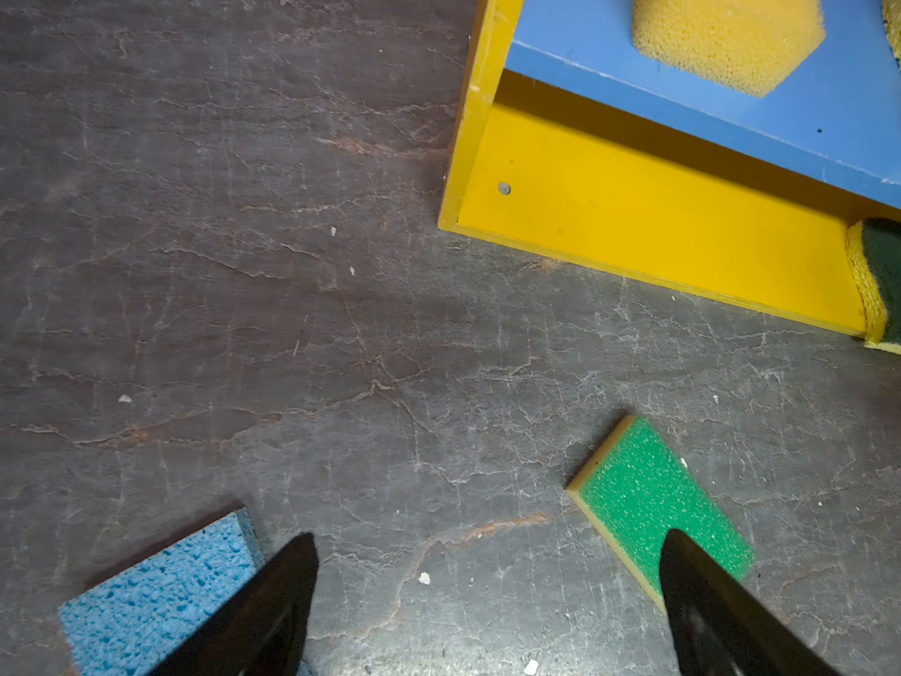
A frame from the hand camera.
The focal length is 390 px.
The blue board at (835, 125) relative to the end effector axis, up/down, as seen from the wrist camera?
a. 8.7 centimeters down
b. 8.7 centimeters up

b

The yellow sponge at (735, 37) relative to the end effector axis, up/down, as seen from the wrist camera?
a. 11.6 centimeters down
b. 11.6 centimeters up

b

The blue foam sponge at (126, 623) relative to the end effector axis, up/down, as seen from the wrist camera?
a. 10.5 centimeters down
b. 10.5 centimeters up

a

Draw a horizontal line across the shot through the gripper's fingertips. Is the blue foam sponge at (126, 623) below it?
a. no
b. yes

b

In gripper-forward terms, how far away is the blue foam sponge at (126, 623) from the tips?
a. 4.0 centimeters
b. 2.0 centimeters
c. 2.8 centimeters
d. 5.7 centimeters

a

